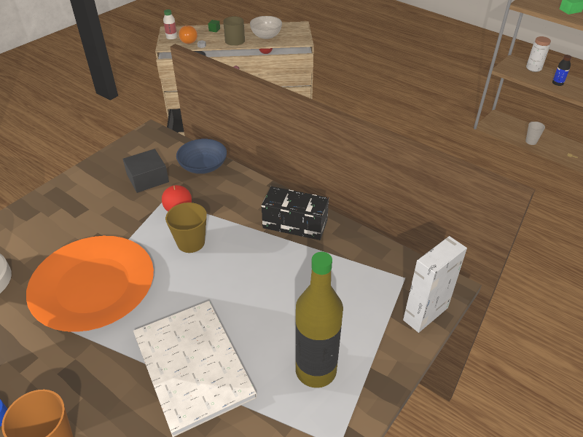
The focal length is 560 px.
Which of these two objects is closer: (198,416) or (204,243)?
(198,416)

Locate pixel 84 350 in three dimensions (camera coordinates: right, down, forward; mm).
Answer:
(-391, 249, 1052)

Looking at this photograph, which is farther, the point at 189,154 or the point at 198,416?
the point at 189,154

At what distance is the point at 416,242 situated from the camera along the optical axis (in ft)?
4.572

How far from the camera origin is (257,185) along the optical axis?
1.393m

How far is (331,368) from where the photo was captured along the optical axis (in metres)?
0.966

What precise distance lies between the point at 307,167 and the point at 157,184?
1.286 ft

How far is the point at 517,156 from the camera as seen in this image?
8.411 ft

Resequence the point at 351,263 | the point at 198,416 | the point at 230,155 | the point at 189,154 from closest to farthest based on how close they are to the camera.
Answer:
the point at 198,416 < the point at 351,263 < the point at 189,154 < the point at 230,155

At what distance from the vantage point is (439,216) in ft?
4.256

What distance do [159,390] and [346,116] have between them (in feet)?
2.398

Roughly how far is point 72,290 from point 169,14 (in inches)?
61.18

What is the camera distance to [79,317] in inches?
43.13

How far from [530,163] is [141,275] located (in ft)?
6.509

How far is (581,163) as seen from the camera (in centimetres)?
250.0

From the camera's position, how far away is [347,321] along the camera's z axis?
1.097 m

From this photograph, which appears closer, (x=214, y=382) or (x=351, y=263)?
(x=214, y=382)

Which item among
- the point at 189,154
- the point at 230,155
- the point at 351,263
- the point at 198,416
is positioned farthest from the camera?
the point at 230,155

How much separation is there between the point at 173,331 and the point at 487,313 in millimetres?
1262

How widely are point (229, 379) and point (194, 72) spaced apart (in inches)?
35.81

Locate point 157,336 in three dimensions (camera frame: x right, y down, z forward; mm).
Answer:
(-252, 222, 1054)

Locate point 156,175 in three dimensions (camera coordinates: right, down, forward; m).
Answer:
(-0.331, -0.106, 1.368)

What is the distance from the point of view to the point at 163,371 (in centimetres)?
100.0
